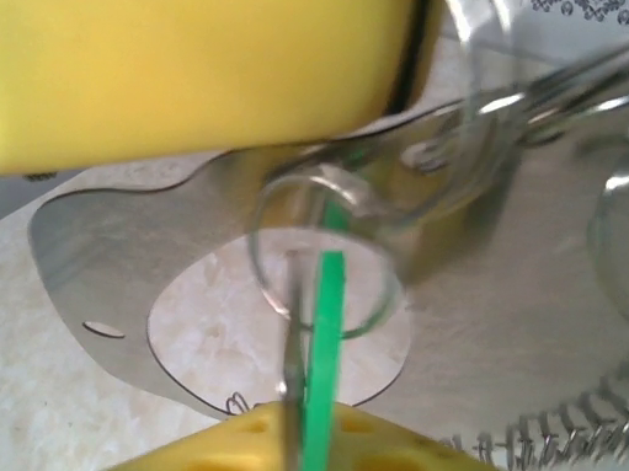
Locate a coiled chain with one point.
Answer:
(574,435)

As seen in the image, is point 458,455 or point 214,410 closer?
point 458,455

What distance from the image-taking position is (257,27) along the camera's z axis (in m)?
0.04

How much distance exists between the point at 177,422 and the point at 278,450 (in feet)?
0.97

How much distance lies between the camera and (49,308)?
452 mm

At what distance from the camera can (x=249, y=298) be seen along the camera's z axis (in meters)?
0.40

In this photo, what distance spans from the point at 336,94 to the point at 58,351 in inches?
17.60

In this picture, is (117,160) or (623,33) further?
(623,33)

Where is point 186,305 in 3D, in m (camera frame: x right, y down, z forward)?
(-0.109, 0.060, 0.410)

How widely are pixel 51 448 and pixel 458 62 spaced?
559mm

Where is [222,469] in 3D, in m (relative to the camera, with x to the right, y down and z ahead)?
(-0.014, 0.035, 0.071)

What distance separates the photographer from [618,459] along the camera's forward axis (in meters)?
0.26

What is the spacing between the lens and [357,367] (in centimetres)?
33.1

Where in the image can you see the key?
[329, 312]

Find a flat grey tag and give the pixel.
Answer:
(118, 251)

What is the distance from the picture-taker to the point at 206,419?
1.081 ft

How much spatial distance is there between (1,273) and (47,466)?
261 millimetres

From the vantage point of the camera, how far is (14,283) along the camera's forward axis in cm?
49.2

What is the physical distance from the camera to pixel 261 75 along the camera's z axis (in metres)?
0.04

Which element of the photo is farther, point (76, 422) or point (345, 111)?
point (76, 422)
